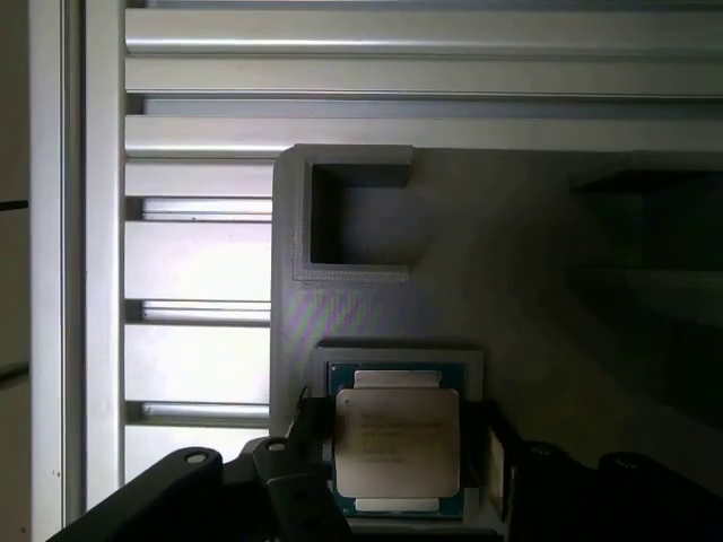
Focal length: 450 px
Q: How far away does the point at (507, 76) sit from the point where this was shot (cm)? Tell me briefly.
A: Looks like 16.5 cm.
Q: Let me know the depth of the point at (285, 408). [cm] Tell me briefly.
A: 16.4 cm.
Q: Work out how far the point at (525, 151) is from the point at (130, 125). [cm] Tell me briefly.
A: Looks like 14.8 cm.
